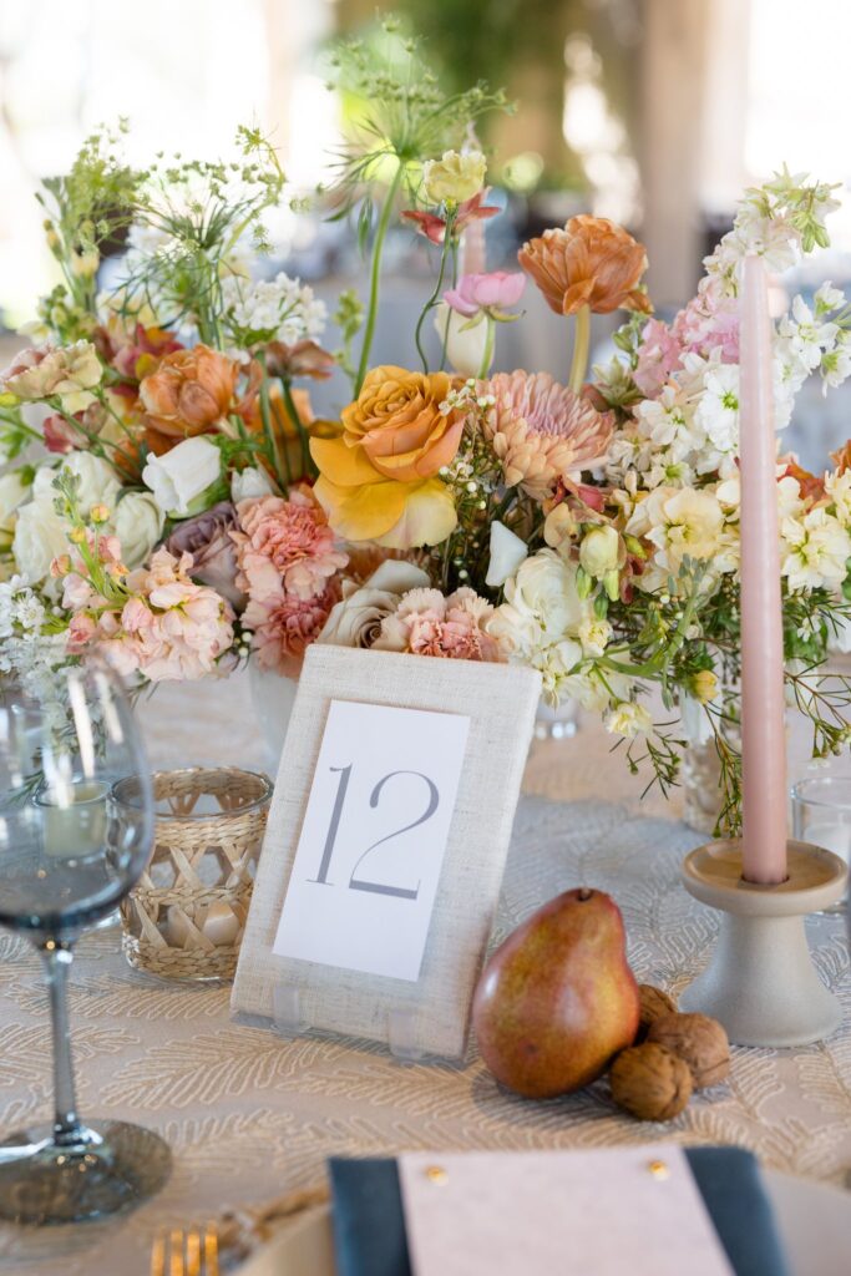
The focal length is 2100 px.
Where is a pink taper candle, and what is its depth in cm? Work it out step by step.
Location: (759, 598)
Edges: (754, 257), (764, 880)
Apparent size = √((764 - 754)² + (880 - 257)²) = 623 px
True size ≈ 24.5 cm
Distance from the camera = focal length × true size / apparent size = 2100 × 24.5 / 623 = 82.6 cm
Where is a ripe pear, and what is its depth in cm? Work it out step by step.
Location: (557, 998)
Edges: (522, 1093), (598, 891)
Apparent size = √((598 - 522)² + (1093 - 891)²) = 216 px
True size ≈ 8.1 cm
Distance from the camera = focal length × true size / apparent size = 2100 × 8.1 / 216 = 78.8 cm
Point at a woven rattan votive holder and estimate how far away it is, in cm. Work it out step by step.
Location: (197, 871)
Edges: (173, 976), (217, 766)
Apparent size = √((217 - 173)² + (976 - 766)²) = 215 px
True size ≈ 9.3 cm
Distance from the camera = focal length × true size / apparent size = 2100 × 9.3 / 215 = 90.8 cm
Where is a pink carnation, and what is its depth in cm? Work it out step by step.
Location: (440, 627)
Edges: (381, 623), (494, 639)
Apparent size = √((494 - 381)² + (639 - 623)²) = 114 px
True size ≈ 4.9 cm
Distance from the camera = focal length × true size / apparent size = 2100 × 4.9 / 114 = 90.3 cm
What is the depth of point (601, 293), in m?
0.96
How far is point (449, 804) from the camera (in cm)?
86.4
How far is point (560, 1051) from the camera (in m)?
0.78
